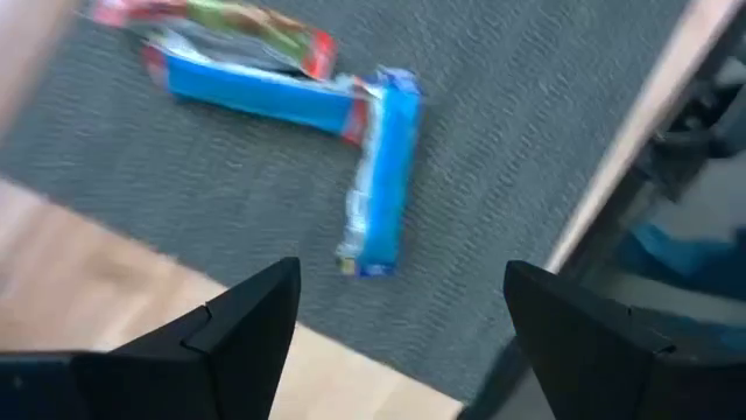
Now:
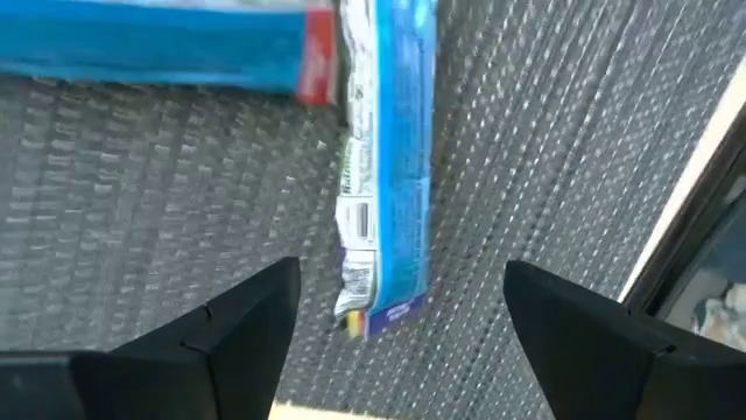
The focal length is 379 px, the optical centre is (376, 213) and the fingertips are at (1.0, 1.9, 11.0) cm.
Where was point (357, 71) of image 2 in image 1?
[373, 126]
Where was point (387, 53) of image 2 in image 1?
[389, 124]
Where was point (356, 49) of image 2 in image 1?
[374, 116]
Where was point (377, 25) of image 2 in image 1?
[385, 110]
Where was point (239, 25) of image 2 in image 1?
[319, 98]
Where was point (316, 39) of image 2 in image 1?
[354, 111]
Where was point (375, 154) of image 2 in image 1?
[374, 172]
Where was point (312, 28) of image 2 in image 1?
[353, 106]
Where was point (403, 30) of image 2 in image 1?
[399, 114]
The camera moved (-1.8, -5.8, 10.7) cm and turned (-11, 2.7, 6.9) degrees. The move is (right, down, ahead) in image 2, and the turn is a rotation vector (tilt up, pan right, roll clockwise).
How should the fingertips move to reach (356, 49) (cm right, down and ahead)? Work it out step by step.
Same point in image 1: (374, 116)
Lens distortion: small, but the point shifts too little to triangulate reliably
Estimated depth ≈ 11.6 cm
Right of the camera = (x − centre x) × depth / focal length = (356 − 376) × 11.6 / 379 = -0.6 cm
Down from the camera = (y − centre y) × depth / focal length = (49 − 213) × 11.6 / 379 = -5.0 cm
From the fingertips = (right, down, depth) − fingertips = (-0.6, -5.0, 11.6) − (1.0, 1.9, 11.0) = (-1.6, -6.9, 0.6) cm
Is that point where the fingertips would close? no
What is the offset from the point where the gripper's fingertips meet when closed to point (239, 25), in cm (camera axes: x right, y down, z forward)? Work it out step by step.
Same point in image 1: (319, 98)
Lens distortion: small
Corrected for the turn = (319, 98) rotated by (11, -2.7, -6.9) degrees = (276, 21)
Parallax in x = 276 − 239 = 37 px
Pixels from centre = 276 − 376 = -100 px
Depth = (focal length × move right − pixels from centre × move ahead) / parallax = (379 × (-1.8) − (-100) × 10.7) / 37 = (-682.2 − (-1070)) / 37 = 387.8 / 37 = 10.5 cm
Right of the camera = (x − centre x) × depth / focal length = (239 − 376) × 10.5 / 379 = -3.8 cm
Down from the camera = (y − centre y) × depth / focal length = (25 − 213) × 10.5 / 379 = -5.2 cm
From the fingertips = (right, down, depth) − fingertips = (-3.8, -5.2, 10.5) − (1.0, 1.9, 11.0) = (-4.8, -7.1, -0.5) cm
Is that point where the fingertips would close? no
